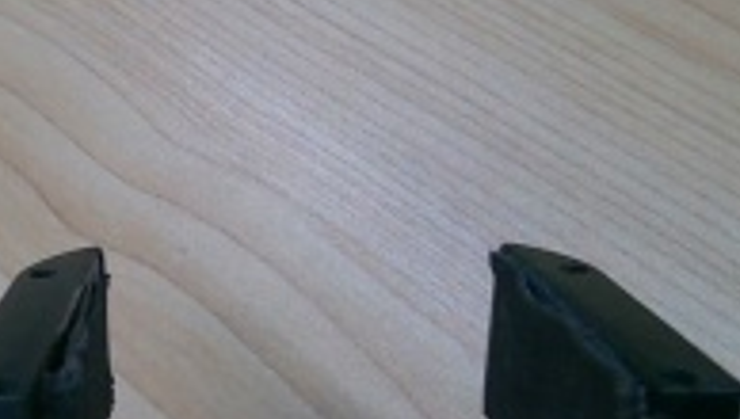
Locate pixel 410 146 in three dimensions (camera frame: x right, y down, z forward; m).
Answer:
(0.007, -0.012, 0.166)

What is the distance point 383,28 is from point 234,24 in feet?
0.11

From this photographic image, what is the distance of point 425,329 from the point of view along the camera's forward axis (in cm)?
14.7

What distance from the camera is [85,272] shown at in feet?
0.30

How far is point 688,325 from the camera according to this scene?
0.481 ft

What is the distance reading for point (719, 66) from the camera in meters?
0.17

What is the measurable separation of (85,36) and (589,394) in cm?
14.7

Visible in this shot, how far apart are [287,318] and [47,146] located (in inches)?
2.62

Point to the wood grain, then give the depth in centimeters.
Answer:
(341, 39), 18.1 centimeters

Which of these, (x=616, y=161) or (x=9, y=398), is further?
(x=616, y=161)

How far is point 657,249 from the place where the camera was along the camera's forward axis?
0.506 ft

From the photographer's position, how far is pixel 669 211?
0.16 m

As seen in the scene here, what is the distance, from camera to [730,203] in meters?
0.16

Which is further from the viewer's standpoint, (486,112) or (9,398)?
(486,112)

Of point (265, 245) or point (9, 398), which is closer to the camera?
point (9, 398)

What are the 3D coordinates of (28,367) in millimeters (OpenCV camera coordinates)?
(-30, 14, 69)

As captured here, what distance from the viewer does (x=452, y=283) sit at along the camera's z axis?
151 millimetres

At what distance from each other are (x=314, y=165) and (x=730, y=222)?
0.244ft
